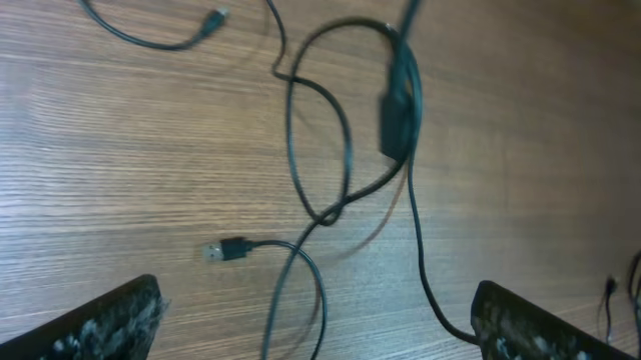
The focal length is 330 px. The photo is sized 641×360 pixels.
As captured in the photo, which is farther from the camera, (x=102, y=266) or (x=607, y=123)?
(x=607, y=123)

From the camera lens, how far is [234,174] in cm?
24.3

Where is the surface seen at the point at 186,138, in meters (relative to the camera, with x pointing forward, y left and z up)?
(0.231, 0.096, 0.030)

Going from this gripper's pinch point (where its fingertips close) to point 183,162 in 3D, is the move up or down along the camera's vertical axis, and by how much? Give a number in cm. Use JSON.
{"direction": "up", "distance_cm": 4.7}

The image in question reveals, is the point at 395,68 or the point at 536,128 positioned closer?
the point at 395,68

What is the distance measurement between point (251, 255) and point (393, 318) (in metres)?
0.14

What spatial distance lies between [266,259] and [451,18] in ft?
1.12

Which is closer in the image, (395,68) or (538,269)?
(395,68)

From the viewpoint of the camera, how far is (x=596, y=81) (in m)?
0.51

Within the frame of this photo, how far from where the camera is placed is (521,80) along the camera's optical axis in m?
0.42

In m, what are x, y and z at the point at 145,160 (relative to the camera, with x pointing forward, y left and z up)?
(0.217, 0.118, 0.014)

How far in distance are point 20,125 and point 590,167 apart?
2.097 feet

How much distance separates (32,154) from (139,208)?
66 mm

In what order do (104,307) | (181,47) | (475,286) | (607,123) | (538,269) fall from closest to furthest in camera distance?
(104,307), (181,47), (475,286), (538,269), (607,123)

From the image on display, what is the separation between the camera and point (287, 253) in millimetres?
253

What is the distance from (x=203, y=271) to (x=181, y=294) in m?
0.02

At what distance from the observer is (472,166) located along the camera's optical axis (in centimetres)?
35.9

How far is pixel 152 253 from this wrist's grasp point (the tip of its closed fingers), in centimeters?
16.1

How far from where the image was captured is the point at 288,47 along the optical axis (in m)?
0.28

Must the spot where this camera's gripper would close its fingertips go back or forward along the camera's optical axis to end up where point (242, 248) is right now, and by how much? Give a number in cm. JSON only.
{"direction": "forward", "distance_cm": 14.3}

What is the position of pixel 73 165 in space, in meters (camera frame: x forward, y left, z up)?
(0.199, 0.154, 0.010)

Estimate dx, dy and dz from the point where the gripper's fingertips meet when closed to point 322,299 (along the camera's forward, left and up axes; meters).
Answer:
(0.166, -0.002, -0.062)

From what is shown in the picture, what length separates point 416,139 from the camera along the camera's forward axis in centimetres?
32.7

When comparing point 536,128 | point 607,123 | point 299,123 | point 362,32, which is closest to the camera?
point 299,123

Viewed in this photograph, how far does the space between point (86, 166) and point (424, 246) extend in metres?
0.28

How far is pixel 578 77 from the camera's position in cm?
48.9

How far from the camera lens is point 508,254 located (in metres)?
0.37
